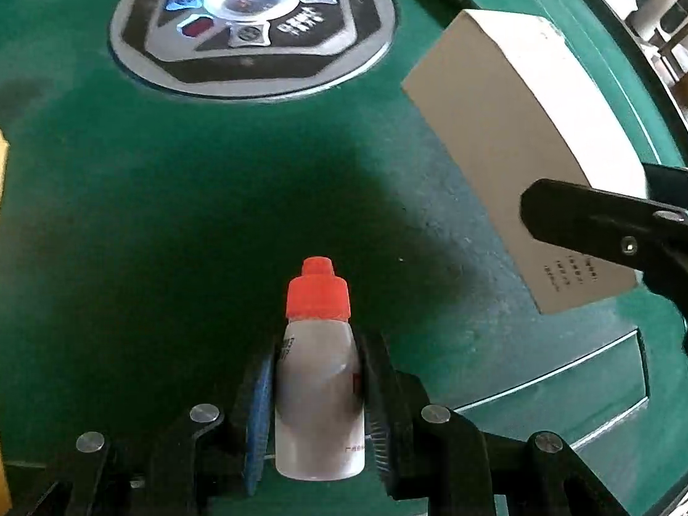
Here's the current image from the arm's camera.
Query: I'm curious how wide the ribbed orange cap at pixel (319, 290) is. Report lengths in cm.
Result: 1.9cm
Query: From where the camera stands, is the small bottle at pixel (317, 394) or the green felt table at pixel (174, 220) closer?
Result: the small bottle
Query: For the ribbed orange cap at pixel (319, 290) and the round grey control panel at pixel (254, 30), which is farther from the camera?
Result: the round grey control panel
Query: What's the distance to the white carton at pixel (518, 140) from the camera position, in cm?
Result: 10.2cm
